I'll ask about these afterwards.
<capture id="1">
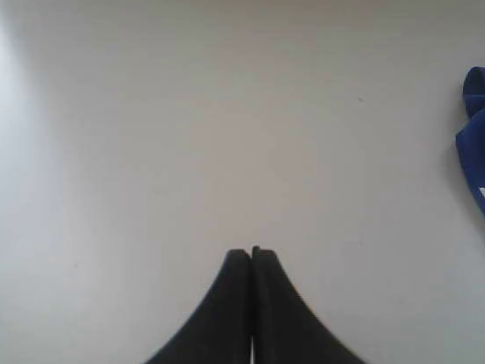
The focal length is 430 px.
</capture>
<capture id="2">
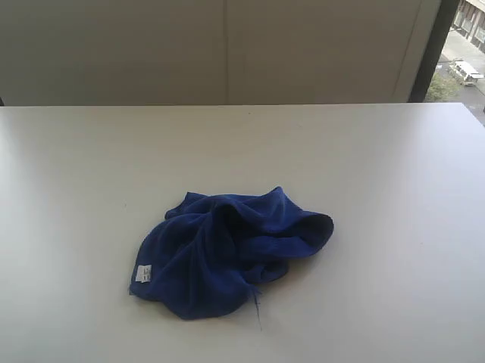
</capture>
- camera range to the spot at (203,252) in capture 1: 11 inches
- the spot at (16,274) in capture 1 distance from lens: 11 inches
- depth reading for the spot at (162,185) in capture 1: 13 inches
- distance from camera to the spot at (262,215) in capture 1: 12 inches
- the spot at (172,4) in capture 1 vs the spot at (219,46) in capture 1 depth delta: 4 inches
